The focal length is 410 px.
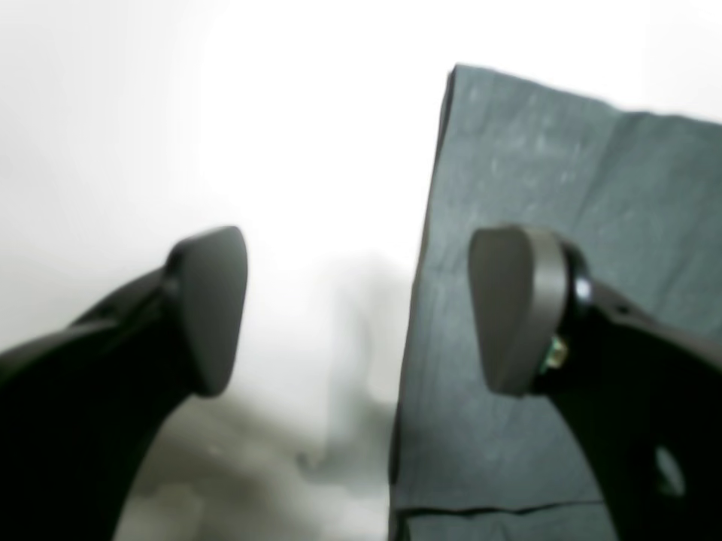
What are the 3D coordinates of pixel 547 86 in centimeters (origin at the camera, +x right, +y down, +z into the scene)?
(7.5, -7.4, 16.3)

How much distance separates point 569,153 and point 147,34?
0.17 meters

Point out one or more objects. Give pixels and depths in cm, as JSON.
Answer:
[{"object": "T-shirt", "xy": [632, 248], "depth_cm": 18.4}]

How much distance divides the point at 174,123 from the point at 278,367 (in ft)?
0.38

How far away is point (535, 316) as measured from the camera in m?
0.08

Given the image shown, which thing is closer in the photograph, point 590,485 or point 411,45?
point 411,45

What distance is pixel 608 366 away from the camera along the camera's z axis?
0.07m

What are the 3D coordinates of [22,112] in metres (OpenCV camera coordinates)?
(-0.131, -0.061, 0.160)

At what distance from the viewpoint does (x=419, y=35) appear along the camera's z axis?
15.7cm

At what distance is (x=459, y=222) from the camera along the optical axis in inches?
6.95

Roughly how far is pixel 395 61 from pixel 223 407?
0.17 metres

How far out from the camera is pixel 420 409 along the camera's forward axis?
201 mm

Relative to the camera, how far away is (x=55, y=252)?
175mm

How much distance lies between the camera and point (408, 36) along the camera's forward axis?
15.7 cm

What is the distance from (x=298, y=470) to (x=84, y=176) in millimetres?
170

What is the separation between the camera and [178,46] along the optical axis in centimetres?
15.6

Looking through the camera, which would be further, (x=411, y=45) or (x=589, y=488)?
(x=589, y=488)
